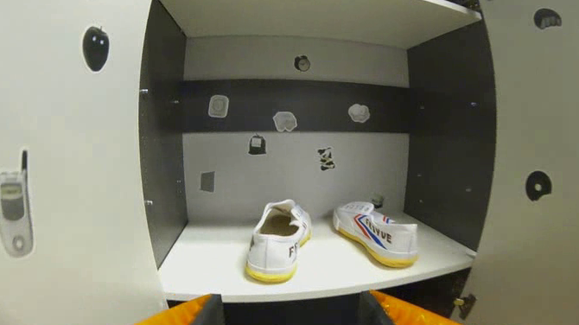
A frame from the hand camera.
| the white shoe @ 280,249 depth estimate | 32.2 cm. |
| width across the white shoe @ 280,249 | 6.2 cm. |
